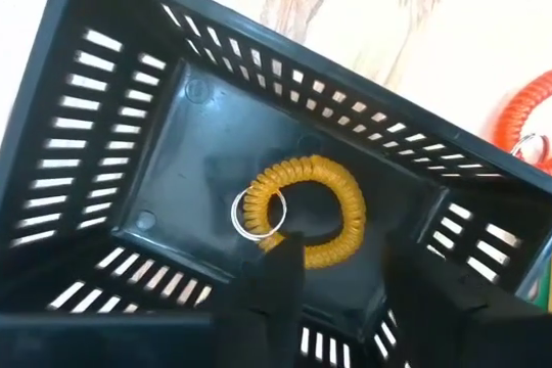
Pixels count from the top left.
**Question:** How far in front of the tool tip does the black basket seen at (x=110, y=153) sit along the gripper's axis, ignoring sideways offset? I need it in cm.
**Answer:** 2.8

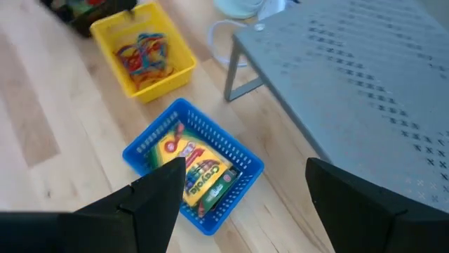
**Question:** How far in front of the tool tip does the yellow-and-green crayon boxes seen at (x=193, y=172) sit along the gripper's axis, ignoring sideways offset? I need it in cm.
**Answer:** 17.4

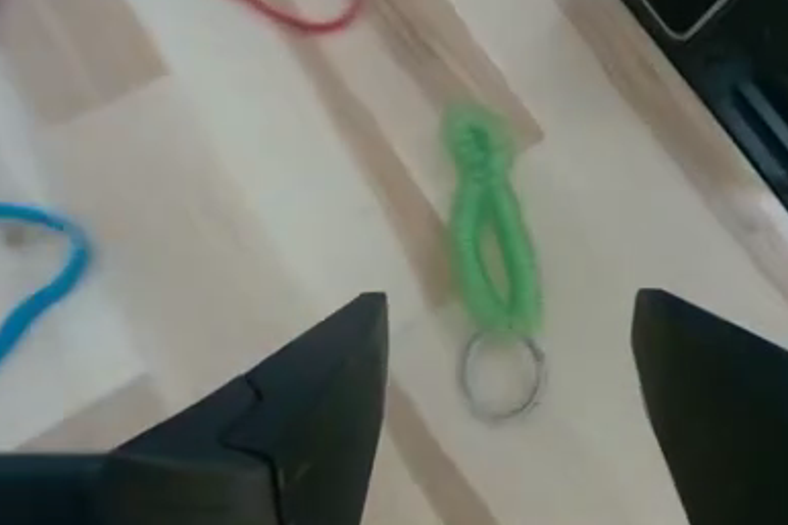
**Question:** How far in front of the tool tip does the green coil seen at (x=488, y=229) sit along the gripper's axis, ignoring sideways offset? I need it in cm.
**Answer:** 8.3

